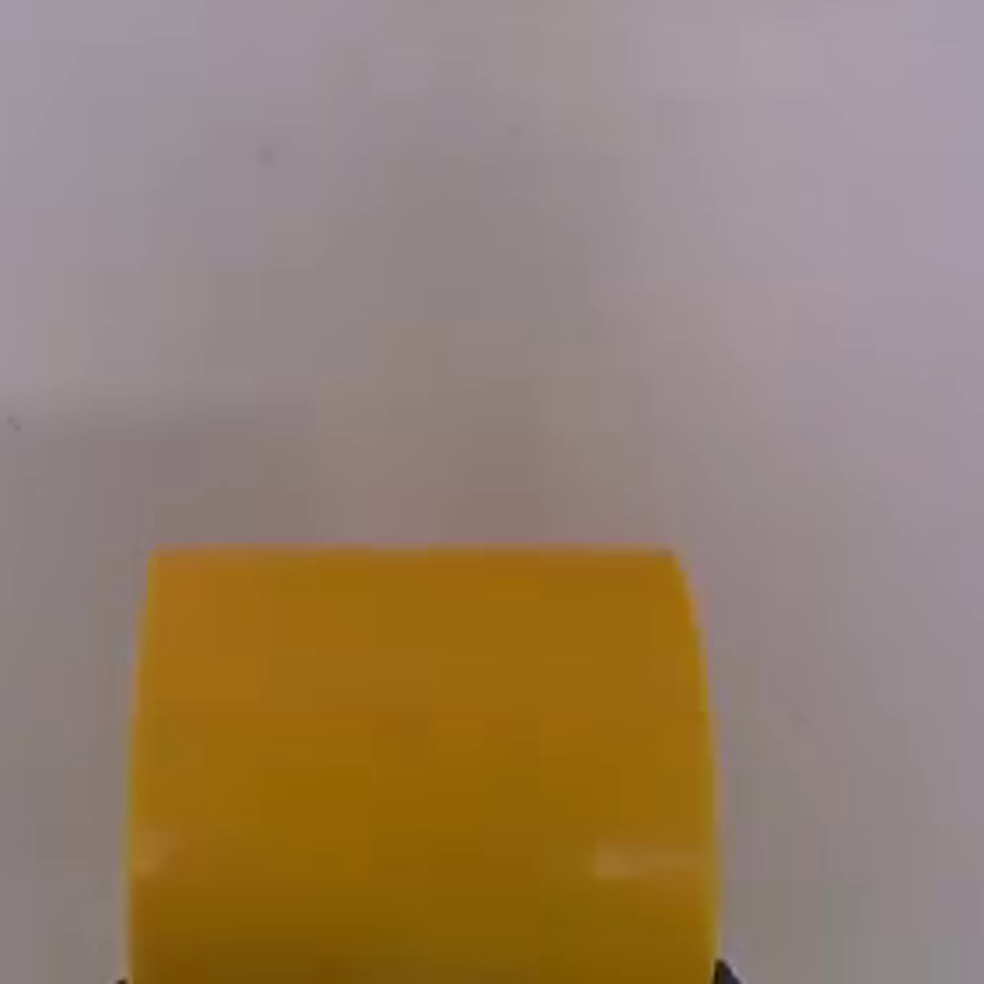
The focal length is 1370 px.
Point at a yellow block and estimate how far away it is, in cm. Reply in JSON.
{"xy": [421, 772], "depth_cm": 7.7}
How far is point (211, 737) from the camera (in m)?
0.078
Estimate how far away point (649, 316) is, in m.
0.108
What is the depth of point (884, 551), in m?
0.113
